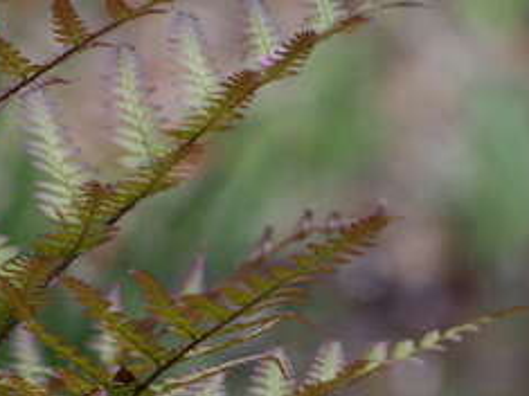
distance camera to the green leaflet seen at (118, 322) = 94.8 centimeters
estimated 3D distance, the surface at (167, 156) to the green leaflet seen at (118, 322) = 6.4 centimeters
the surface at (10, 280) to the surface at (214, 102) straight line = 8.6 centimeters
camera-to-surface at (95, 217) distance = 97.7 centimeters
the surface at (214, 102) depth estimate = 96.8 centimeters
